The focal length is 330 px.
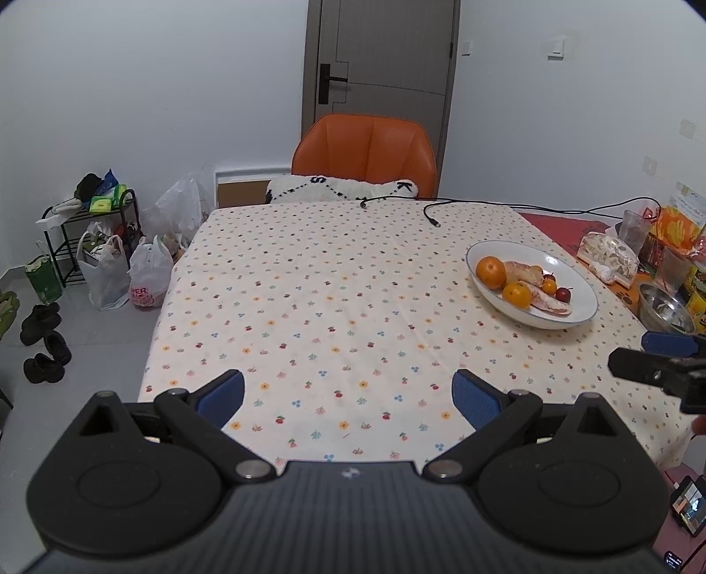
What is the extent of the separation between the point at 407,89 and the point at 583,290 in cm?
170.0

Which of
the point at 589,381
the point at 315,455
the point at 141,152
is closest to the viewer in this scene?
the point at 315,455

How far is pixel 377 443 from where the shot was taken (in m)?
0.242

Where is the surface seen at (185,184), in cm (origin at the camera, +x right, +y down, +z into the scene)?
(-84.3, -56.6, 146.5)

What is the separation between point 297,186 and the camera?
3.209 feet

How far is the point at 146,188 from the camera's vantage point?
1587mm

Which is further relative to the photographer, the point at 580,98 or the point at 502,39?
the point at 502,39

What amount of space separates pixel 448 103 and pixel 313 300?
187.8 cm

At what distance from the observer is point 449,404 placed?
0.276 meters

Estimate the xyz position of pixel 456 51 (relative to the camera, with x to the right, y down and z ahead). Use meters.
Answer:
(0.638, -1.466, 1.500)

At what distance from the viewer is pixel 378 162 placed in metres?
1.057

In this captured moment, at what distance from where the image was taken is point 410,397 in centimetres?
28.1

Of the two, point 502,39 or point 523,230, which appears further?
point 502,39

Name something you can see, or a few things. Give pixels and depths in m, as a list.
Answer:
- pale peeled segment [550,305]: 0.378 m
- table [309,287]: 0.412 m

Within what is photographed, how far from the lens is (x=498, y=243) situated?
0.481 meters

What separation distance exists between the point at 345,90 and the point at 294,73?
29.7cm

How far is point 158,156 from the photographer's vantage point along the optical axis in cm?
150.8

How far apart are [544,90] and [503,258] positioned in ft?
3.638
